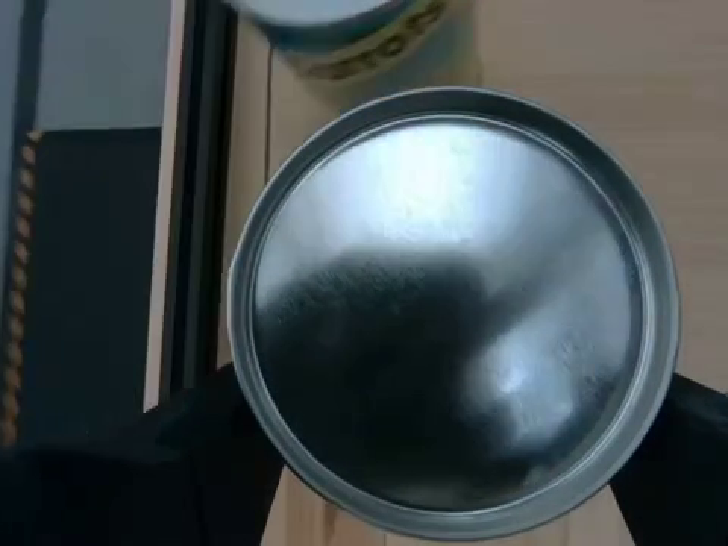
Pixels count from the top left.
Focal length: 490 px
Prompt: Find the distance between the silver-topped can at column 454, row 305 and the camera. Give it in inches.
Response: 3.0

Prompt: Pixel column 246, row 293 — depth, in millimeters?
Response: 80

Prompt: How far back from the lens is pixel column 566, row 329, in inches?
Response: 2.9

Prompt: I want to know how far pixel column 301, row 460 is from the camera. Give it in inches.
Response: 2.9

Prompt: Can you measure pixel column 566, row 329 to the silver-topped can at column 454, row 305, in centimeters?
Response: 1.8

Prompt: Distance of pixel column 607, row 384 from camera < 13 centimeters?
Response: Yep.

